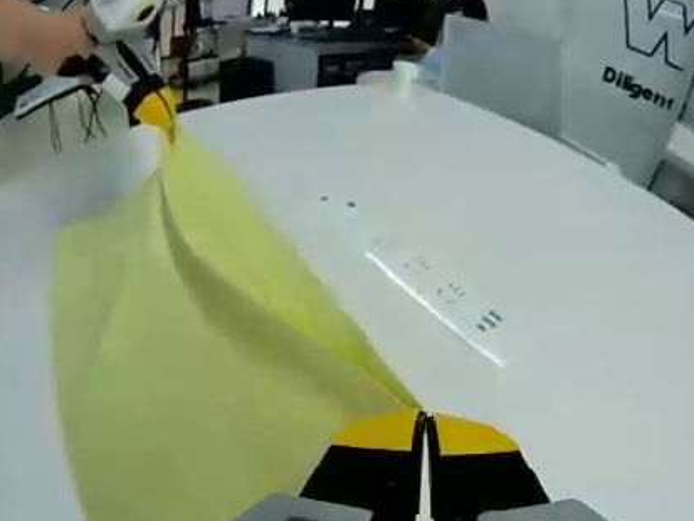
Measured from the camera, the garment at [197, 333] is 24.4cm away.
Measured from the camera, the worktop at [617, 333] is 25.5cm away.
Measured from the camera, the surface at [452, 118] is 70.3cm away.
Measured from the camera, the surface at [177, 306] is 26.1cm away.
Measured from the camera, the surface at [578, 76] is 173.6cm away.
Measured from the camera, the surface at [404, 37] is 217.9cm away.
